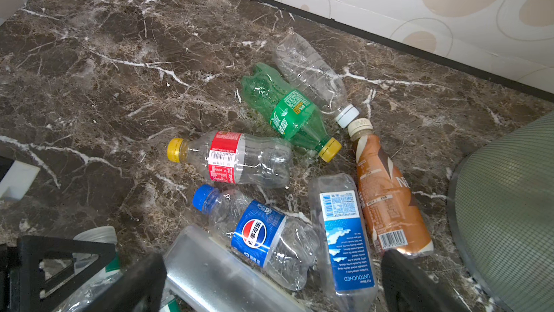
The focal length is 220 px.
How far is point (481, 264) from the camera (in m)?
0.256
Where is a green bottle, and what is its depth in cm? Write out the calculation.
Pixel: (292, 114)
Opposite edges: (251, 76), (334, 155)
Size in pixels = √((334 − 251)² + (155 − 76)²) = 115 px
True size ≈ 15.0 cm
Distance from the camera = focal length × true size ÷ size in pixels = 220 × 15.0 ÷ 115 = 28.7 cm
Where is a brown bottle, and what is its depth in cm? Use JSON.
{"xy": [396, 229], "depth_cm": 23.6}
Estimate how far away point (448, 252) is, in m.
0.283
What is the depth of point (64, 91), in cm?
36.9
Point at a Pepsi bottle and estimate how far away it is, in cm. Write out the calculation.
Pixel: (271, 238)
Opposite edges: (194, 193), (312, 265)
Size in pixels = √((312 − 194)² + (265 − 193)²) = 138 px
True size ≈ 15.6 cm
Distance from the camera = focal length × true size ÷ size in pixels = 220 × 15.6 ÷ 138 = 24.9 cm
